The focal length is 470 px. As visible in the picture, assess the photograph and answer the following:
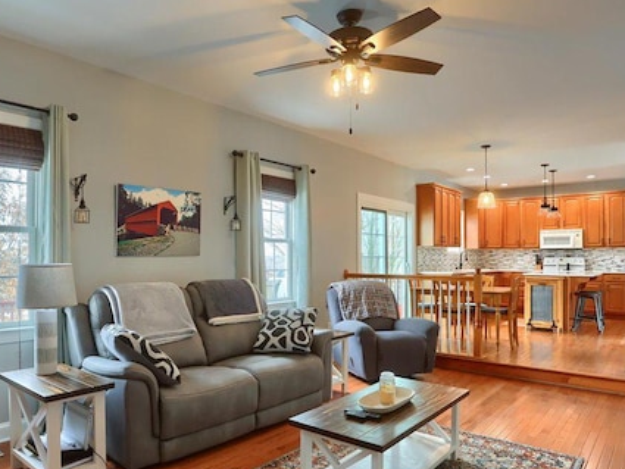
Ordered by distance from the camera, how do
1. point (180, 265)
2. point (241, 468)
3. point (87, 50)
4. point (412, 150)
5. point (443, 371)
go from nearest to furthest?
point (241, 468) → point (87, 50) → point (180, 265) → point (443, 371) → point (412, 150)

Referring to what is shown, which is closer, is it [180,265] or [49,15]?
[49,15]

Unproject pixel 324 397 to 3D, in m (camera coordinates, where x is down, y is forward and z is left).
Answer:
(1.36, 3.88, -0.09)

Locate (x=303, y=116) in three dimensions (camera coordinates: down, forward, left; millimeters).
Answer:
(-1205, 4973, 110)

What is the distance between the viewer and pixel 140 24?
2.91m

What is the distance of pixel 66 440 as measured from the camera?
8.93 feet

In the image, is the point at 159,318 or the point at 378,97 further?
the point at 378,97

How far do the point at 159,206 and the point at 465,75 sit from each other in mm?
2689

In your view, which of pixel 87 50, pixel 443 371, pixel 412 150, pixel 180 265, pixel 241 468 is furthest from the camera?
pixel 412 150

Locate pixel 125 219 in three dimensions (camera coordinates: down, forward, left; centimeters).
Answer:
(-12, 363, 149)

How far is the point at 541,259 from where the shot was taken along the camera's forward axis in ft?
32.9

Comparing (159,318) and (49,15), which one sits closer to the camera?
(49,15)

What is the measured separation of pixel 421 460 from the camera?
2635 mm

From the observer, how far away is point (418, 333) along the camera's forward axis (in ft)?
15.8

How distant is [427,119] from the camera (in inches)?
204

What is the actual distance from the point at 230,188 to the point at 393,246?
3566 mm

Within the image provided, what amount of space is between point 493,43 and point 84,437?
11.9ft

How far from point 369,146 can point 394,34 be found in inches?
151

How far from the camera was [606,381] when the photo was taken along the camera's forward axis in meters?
4.62

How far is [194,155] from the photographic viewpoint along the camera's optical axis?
4252mm

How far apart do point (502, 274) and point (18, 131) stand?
8931 millimetres

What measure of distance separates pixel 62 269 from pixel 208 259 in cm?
173

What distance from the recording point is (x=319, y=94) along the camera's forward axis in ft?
14.1
